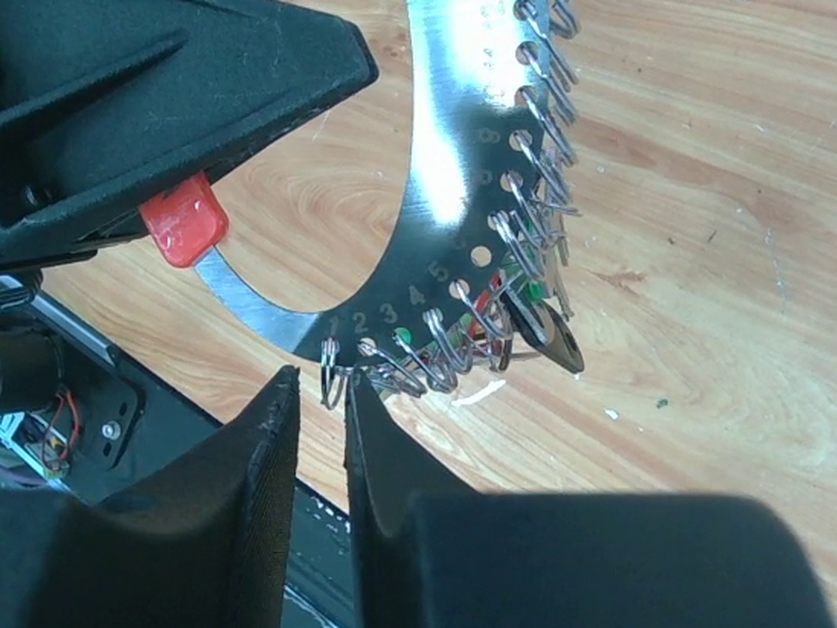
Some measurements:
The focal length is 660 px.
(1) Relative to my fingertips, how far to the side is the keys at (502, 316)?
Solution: 0.038 metres right
